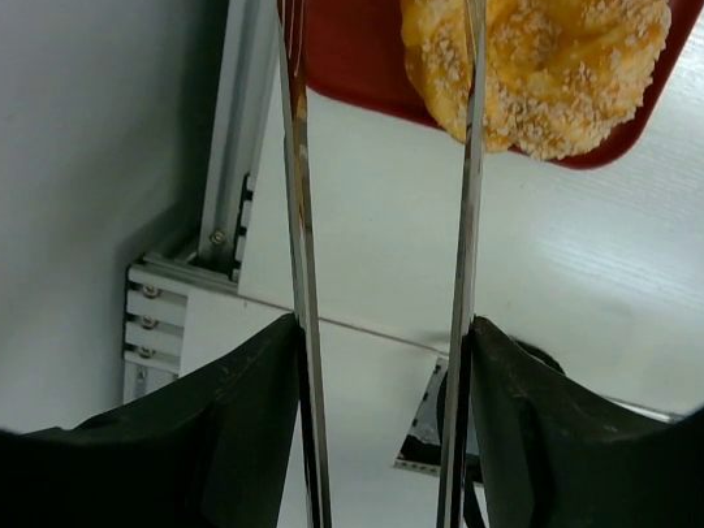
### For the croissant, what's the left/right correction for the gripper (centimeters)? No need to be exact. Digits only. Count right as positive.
+8

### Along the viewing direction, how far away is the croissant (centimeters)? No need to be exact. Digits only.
23

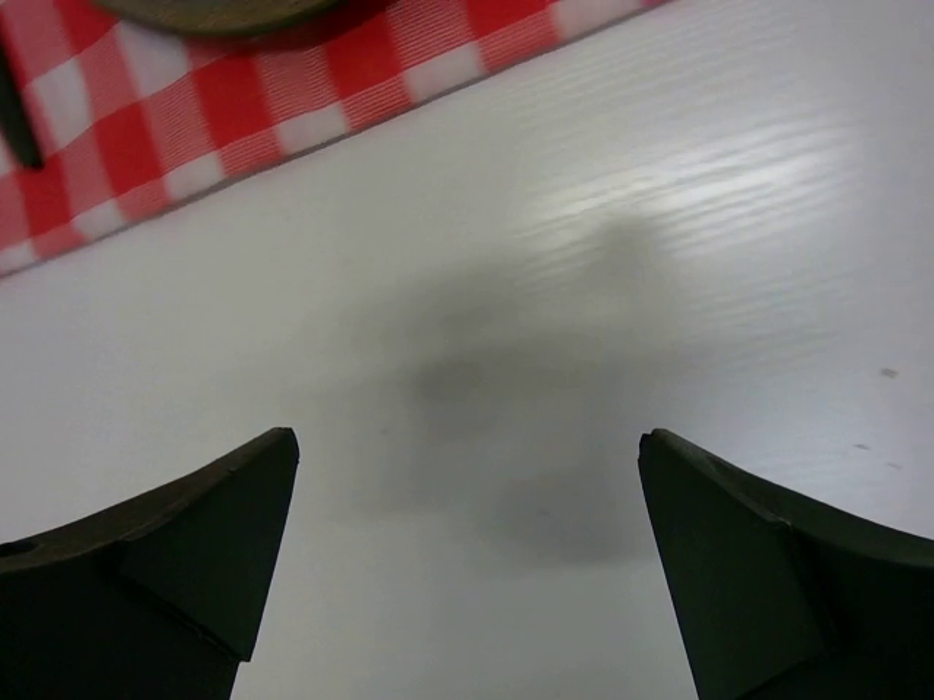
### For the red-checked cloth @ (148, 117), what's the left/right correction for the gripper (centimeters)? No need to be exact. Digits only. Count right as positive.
-14

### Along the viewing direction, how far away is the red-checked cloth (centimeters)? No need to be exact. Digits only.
24

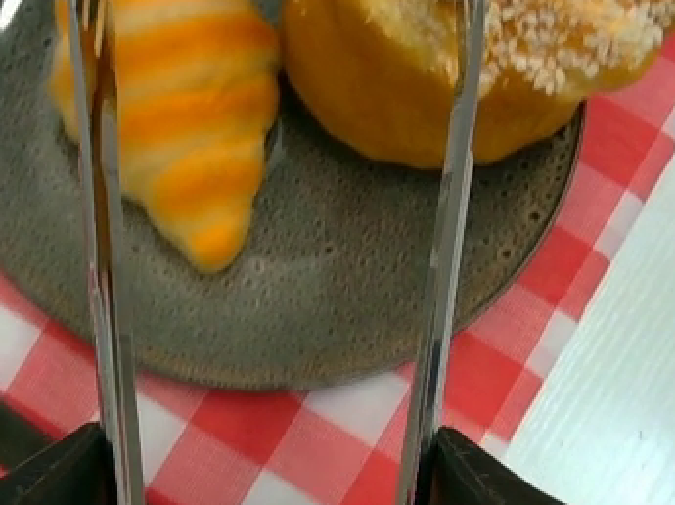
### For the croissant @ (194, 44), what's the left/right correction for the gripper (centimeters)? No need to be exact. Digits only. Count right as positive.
-3

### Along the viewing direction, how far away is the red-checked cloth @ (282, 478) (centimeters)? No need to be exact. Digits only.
29

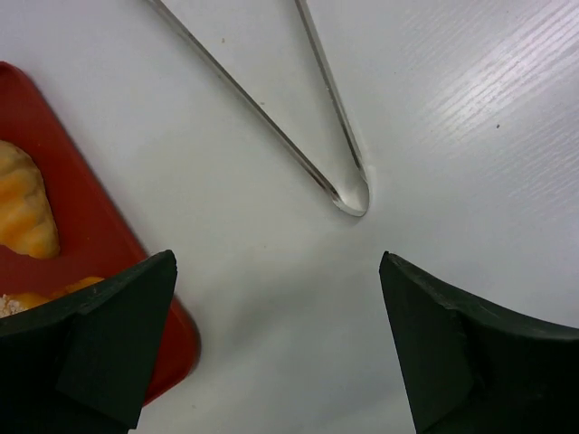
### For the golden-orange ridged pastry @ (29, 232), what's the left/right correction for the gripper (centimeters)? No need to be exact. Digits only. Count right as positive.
-21

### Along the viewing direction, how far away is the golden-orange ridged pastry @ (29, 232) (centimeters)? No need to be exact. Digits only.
29

